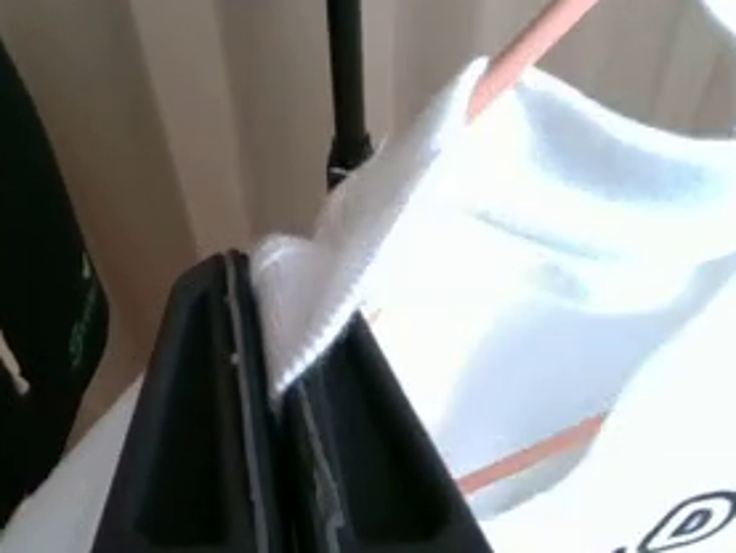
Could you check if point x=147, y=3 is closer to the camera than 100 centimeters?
yep
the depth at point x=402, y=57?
Its depth is about 88.0 centimeters.
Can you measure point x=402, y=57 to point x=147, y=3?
roughly 29.1 centimeters
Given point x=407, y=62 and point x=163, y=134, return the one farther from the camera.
Point x=407, y=62 is further.
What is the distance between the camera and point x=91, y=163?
Looks like 74.9 centimeters.
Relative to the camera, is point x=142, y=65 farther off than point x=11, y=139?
yep
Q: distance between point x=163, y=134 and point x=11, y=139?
My estimate is 25.7 centimeters.
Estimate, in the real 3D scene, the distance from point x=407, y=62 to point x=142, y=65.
28.9 centimeters or so.
